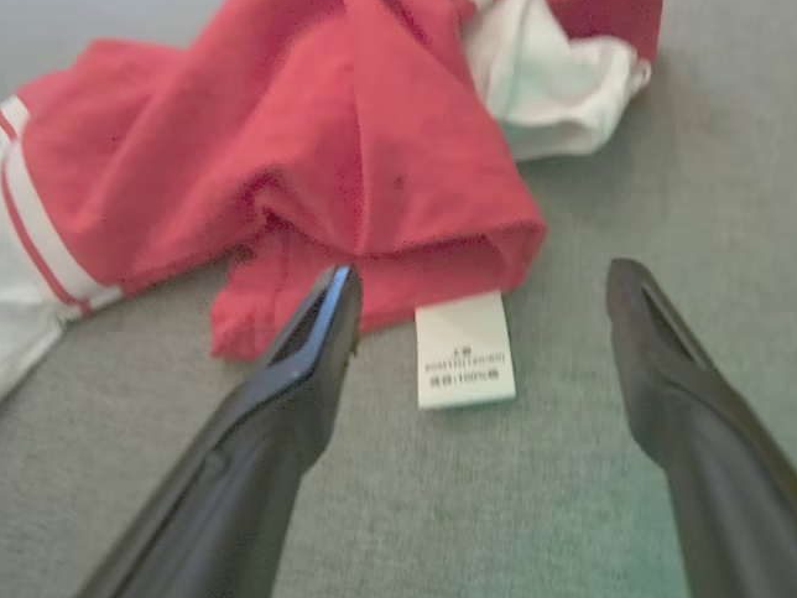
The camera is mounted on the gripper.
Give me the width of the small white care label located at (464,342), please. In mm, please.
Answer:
Approximately 26 millimeters.
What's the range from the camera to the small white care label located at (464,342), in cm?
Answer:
Approximately 17.3 centimeters.
